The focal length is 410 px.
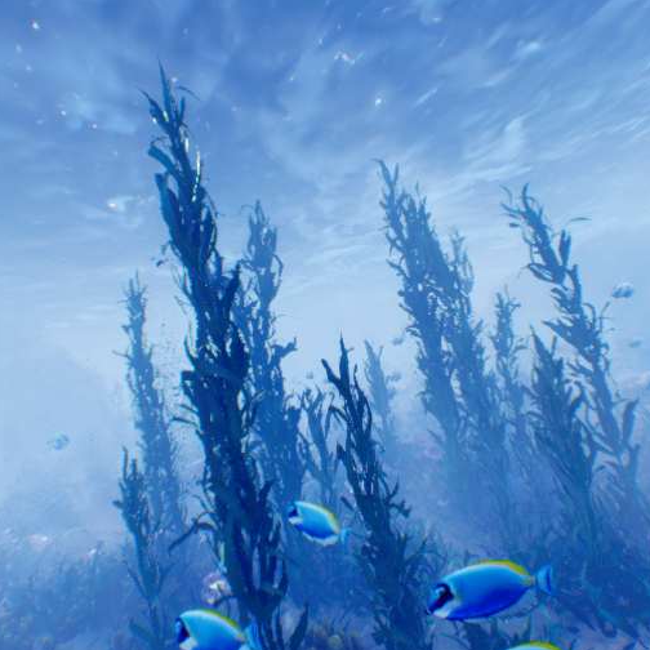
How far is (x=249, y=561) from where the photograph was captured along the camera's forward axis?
4946 millimetres

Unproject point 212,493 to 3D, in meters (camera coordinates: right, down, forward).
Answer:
(-4.27, 6.41, 16.41)

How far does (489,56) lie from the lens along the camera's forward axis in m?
11.8

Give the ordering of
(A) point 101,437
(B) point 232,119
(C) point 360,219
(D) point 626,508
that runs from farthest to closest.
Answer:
(A) point 101,437 → (C) point 360,219 → (B) point 232,119 → (D) point 626,508

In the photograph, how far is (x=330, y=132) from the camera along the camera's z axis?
14.4 meters

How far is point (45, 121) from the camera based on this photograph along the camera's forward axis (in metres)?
11.4

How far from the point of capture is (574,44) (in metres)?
11.9

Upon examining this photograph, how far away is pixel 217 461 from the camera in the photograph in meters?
5.94

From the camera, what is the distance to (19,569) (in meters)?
12.9

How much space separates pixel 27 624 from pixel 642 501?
1190cm

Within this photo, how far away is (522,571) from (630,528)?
685 cm

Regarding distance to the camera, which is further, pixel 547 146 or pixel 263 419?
pixel 547 146

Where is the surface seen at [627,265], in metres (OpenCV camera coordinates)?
(21.91, -4.39, 28.58)

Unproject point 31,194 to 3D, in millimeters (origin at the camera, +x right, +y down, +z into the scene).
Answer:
(-10355, -4693, 14974)

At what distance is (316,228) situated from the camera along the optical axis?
25.0 meters

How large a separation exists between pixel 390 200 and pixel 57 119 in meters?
9.32

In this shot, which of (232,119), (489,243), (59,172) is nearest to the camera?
(232,119)

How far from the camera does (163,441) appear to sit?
9.80 m

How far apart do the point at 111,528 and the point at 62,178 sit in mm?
12343

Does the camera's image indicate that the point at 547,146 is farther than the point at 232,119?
Yes

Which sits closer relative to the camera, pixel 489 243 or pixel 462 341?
pixel 462 341

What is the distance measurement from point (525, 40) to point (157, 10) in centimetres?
993

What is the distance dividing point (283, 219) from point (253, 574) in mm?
17366
